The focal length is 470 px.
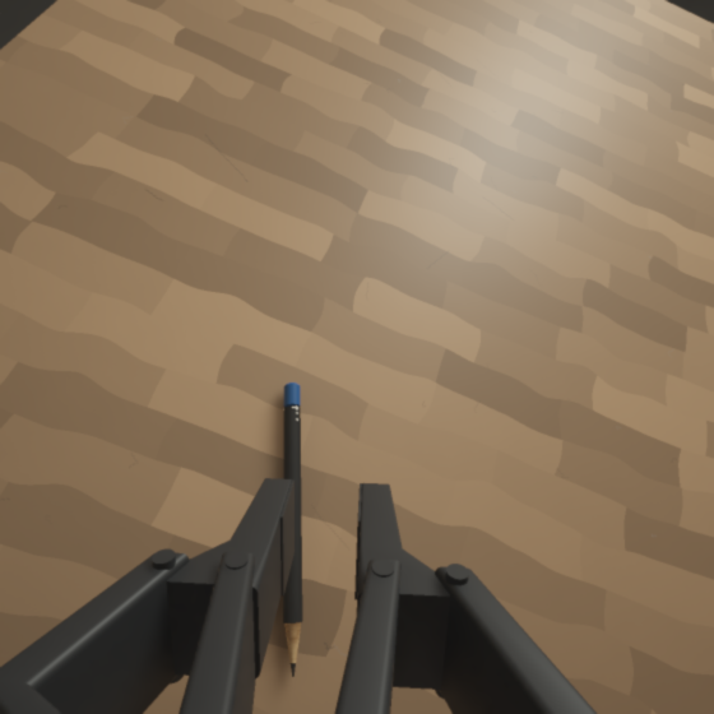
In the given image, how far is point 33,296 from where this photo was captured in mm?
203

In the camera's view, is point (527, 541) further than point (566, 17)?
No

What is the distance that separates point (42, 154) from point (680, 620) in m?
0.369

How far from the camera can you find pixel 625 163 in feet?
1.076

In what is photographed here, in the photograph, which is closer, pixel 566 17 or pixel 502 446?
pixel 502 446

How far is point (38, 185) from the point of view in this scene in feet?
0.734

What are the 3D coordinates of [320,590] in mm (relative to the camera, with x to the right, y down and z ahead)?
(-14, 91, 183)

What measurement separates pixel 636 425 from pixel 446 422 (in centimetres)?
10.6

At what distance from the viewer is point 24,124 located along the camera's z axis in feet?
0.770

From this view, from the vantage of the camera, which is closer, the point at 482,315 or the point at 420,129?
the point at 482,315

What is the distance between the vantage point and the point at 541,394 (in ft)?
0.788

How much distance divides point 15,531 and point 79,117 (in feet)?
0.661

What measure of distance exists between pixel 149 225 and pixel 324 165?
10.1 centimetres

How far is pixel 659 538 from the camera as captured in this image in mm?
224

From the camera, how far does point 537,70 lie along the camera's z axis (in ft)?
1.141

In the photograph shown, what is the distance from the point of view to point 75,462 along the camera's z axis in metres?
0.182

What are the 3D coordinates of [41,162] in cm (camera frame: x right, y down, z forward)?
(-15.3, -9.4, 22.9)
